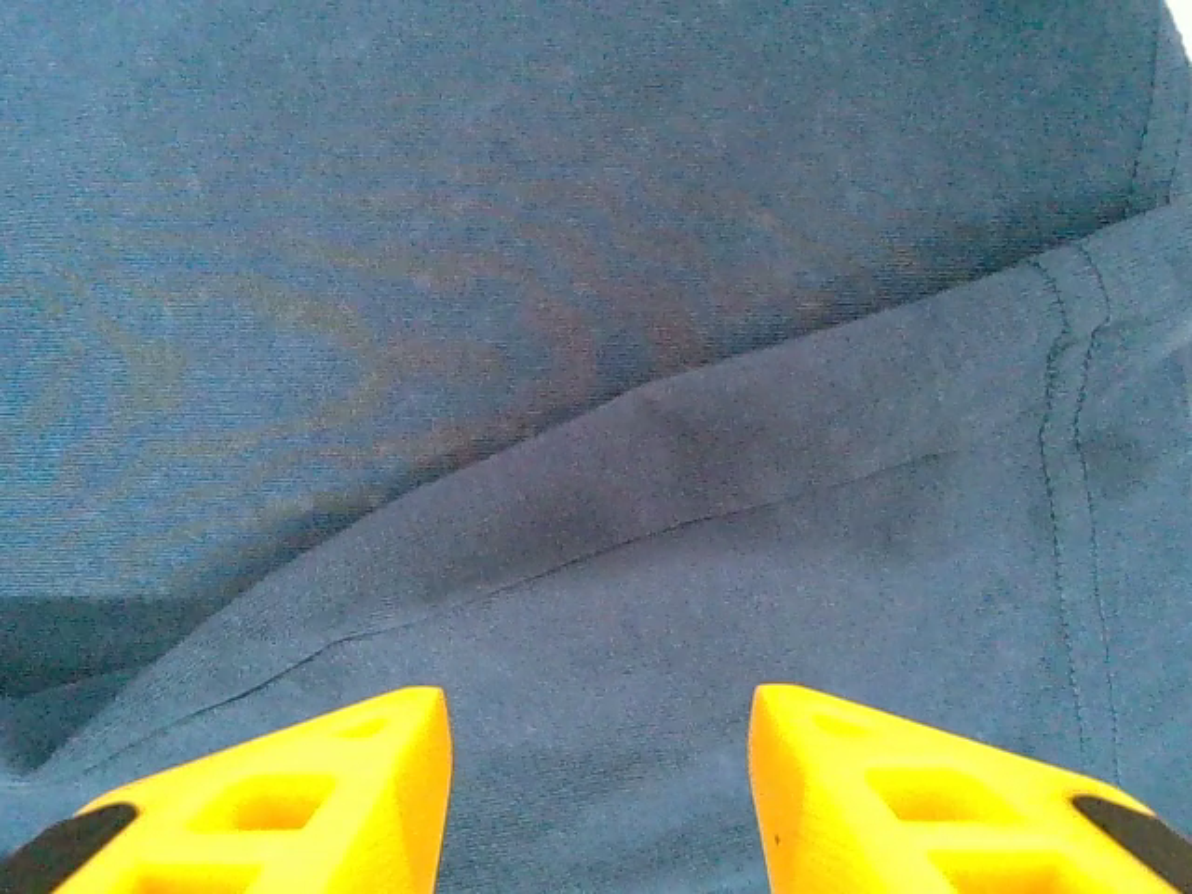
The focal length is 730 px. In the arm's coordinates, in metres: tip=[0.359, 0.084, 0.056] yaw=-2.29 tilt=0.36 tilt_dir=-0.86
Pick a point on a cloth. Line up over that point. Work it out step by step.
Cloth: at (913, 507)
Going straight down, the gripper lands at: (585, 613)
Gap right in the image ≈ 0.062 m
Gap up in the image ≈ 0.019 m
Image right, in the arm's axes = (cos(yaw), sin(yaw)) = (cos(-2.29), sin(-2.29)) = (-0.659, -0.752)
Image up, in the arm's axes = (-sin(yaw), cos(yaw)) = (0.752, -0.659)
Move = gap right · image right + gap up · image up = 0.062 · (-0.659, -0.752) + 0.019 · (0.752, -0.659) = (-0.027, -0.059) m
Goal = tip + move = (0.359, 0.084) + (-0.027, -0.059) = (0.332, 0.025) m
Length of the move = √((-0.027)² + (-0.059)²) = 0.065 m
Lined up before moving (within 0.02 m)? 0.065 ≥ 0.02, so no
